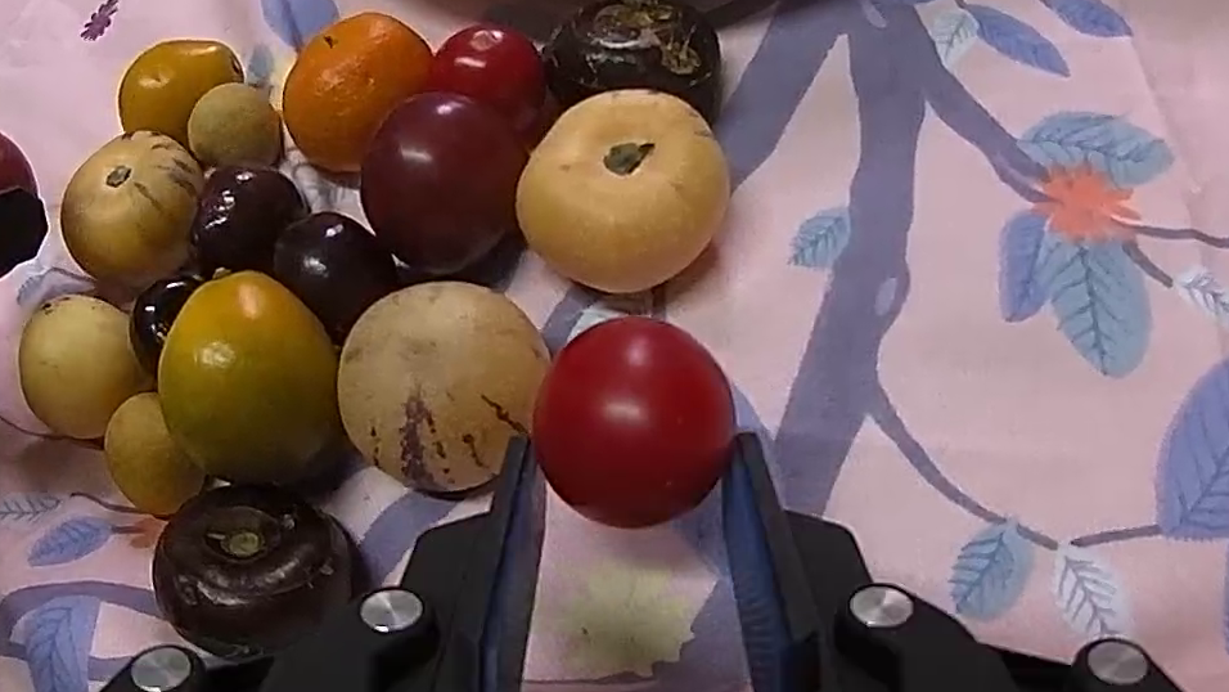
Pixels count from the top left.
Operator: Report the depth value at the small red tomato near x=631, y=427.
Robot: The camera depth at the small red tomato near x=631, y=427 is 10.4 cm.
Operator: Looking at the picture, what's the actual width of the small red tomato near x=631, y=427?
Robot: The small red tomato near x=631, y=427 has a width of 2.8 cm.
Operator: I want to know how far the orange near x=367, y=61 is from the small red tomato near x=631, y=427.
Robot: The small red tomato near x=631, y=427 lies at a distance from the orange near x=367, y=61 of about 13.4 cm.
